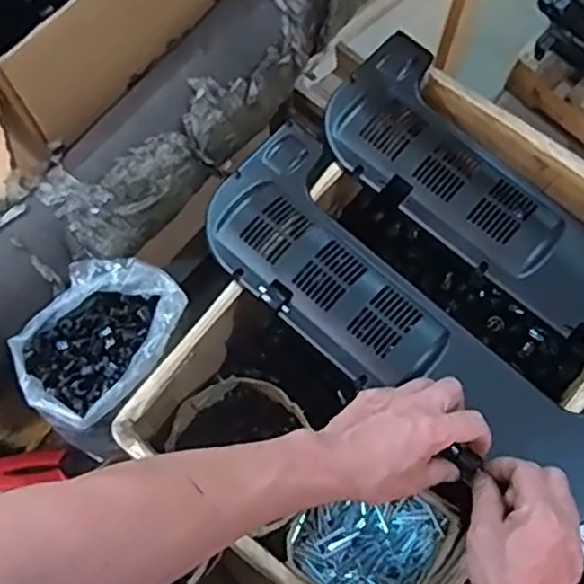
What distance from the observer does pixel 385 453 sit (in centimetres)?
53.8

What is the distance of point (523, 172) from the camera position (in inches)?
30.65

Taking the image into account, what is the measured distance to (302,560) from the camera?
0.700 meters

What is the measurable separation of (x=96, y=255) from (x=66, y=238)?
34mm

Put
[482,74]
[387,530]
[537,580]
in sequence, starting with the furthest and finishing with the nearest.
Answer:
1. [482,74]
2. [387,530]
3. [537,580]

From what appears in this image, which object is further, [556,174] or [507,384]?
[556,174]

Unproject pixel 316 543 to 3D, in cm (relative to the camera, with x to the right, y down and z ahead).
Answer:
(2.7, 27.0, 71.0)

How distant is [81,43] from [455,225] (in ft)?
1.367

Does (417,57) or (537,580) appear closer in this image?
(537,580)

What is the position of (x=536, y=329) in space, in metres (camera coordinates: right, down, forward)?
(0.277, 0.044, 0.770)

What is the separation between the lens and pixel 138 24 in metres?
0.757

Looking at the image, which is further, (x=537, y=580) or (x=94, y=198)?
(x=94, y=198)

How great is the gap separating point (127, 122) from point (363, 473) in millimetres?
454

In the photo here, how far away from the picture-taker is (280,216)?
70.0cm

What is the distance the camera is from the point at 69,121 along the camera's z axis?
75.6 centimetres

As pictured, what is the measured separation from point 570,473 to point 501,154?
35.8 cm

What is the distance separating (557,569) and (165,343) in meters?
0.410

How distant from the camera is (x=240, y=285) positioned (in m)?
0.688

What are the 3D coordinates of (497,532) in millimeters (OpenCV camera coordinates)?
(166, 194, 532)

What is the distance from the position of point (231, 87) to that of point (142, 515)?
0.509 m

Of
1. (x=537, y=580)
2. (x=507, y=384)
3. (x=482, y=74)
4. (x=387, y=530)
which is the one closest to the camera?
(x=537, y=580)

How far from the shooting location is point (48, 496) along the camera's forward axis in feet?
1.261

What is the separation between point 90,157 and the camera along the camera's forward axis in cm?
74.3
